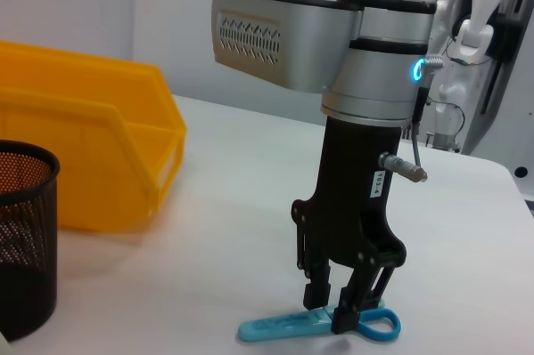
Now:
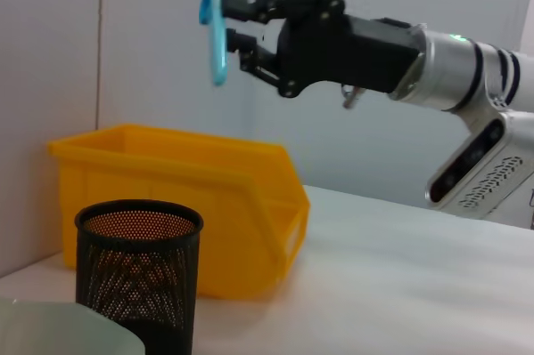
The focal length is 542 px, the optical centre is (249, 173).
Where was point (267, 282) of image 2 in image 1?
[140, 215]
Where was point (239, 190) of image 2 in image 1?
[105, 124]
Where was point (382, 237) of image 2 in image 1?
[260, 155]
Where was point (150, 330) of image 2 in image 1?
[6, 281]
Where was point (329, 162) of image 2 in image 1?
[213, 75]
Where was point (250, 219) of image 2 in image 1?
[118, 153]
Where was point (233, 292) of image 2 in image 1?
[104, 225]
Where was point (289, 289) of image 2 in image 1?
[165, 217]
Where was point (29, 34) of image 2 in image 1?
out of view
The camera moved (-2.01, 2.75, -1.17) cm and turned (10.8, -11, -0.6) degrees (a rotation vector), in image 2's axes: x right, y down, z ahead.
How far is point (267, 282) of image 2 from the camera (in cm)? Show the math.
Same point in image 1: (140, 215)
Lens distortion: small
Corrected for the turn = (140, 215) rotated by (-10.8, 11, 0.6) degrees = (243, 318)
Shift in y = 318 - 282 = 36 px
Pixels from centre = 318 - 173 = 145 px
Depth = (focal length * move down - pixels from centre * move ahead) / shift = (542 * 2.75 - 145 * (-1.17)) / 36 = (1490.5 - (-169.65)) / 36 = 1660.15 / 36 = 46.1 cm
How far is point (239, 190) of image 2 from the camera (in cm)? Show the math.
Same point in image 1: (105, 124)
Lens distortion: small
Corrected for the turn = (105, 124) rotated by (-10.8, 11, 0.6) degrees = (212, 226)
Shift in y = 226 - 190 = 36 px
Pixels from centre = 226 - 173 = 53 px
Depth = (focal length * move down - pixels from centre * move ahead) / shift = (542 * 2.75 - 53 * (-1.17)) / 36 = (1490.5 - (-62.01)) / 36 = 1552.51 / 36 = 43.1 cm
